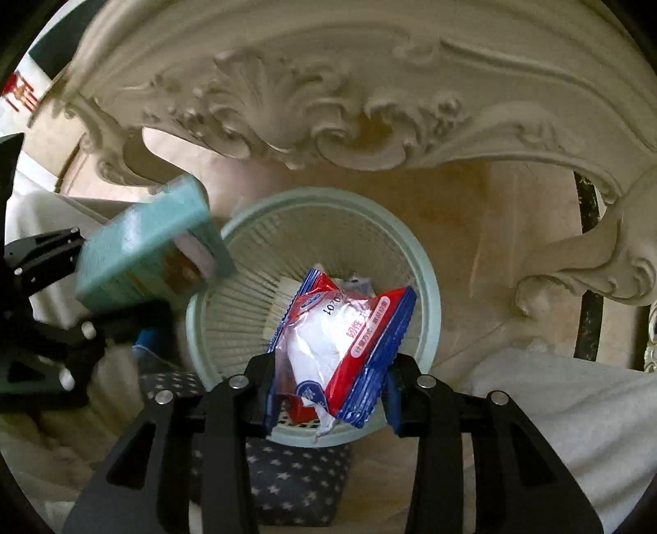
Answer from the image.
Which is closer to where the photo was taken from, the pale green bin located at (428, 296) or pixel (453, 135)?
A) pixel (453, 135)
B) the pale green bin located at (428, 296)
A)

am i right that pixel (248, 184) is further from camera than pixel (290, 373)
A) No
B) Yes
B)

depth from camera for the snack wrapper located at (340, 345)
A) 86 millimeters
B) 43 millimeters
A)

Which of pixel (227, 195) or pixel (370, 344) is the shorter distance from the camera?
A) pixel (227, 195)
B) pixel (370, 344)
B)

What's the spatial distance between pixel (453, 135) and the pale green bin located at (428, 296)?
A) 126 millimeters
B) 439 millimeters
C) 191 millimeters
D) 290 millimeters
A)

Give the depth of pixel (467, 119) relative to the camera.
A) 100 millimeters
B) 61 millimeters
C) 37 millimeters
A)

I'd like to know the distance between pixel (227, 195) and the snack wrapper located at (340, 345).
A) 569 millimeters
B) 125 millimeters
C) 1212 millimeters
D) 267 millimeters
A)

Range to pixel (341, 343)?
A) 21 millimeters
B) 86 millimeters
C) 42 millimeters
B)

